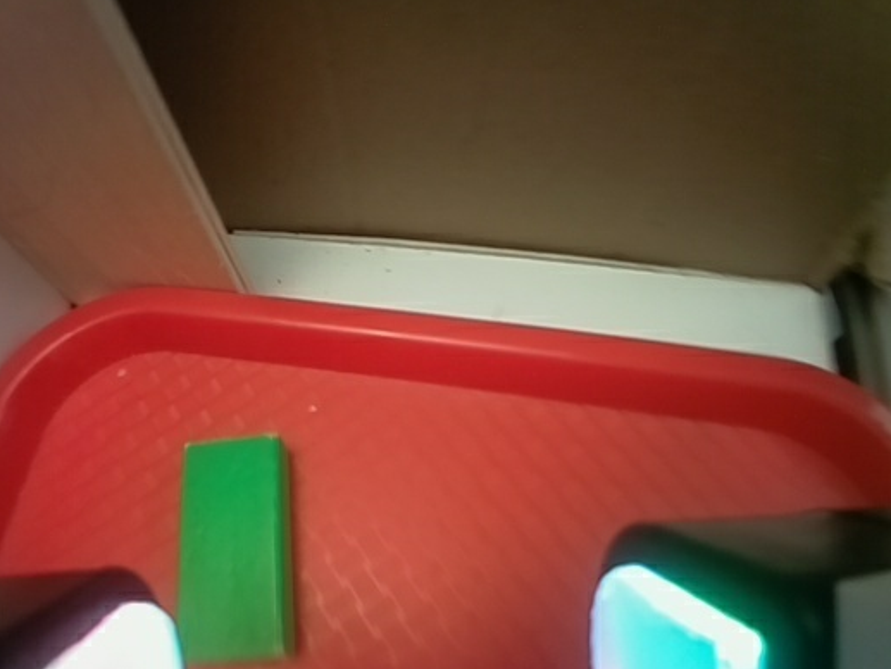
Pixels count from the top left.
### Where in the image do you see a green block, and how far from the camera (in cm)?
235,547, 16.1 centimetres

